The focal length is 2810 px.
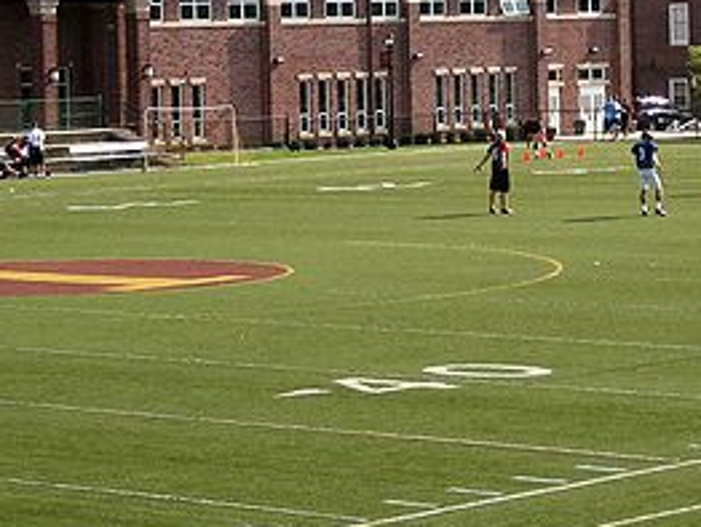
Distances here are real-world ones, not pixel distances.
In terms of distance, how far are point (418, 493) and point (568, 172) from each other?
5317cm

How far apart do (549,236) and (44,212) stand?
16.1 meters

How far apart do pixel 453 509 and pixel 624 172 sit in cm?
5271

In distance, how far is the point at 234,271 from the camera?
1731 inches

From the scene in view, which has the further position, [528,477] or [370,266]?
[370,266]

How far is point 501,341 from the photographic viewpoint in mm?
32812

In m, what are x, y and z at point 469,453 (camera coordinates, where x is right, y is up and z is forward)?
(1.03, -1.63, 24.25)

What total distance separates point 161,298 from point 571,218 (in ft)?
54.9

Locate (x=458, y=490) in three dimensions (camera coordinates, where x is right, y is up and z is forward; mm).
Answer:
(858, -1797, 22309)

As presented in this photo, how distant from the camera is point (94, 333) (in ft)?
115

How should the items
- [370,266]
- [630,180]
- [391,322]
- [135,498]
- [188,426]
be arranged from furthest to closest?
1. [630,180]
2. [370,266]
3. [391,322]
4. [188,426]
5. [135,498]

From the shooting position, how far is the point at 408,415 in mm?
26628

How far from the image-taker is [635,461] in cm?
2350

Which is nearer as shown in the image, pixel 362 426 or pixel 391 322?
pixel 362 426

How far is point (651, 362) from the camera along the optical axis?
30248 mm

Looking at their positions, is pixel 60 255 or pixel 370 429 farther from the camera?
pixel 60 255

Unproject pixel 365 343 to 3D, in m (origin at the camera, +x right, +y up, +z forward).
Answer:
(0.17, -0.94, 32.98)

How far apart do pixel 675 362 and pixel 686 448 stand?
6092 mm

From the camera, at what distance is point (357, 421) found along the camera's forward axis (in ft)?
86.6

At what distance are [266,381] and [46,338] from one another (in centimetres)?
550

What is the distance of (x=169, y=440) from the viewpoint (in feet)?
84.0

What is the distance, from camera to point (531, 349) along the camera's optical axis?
3191 centimetres

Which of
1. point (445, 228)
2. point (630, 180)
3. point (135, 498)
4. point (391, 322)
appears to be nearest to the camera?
point (135, 498)
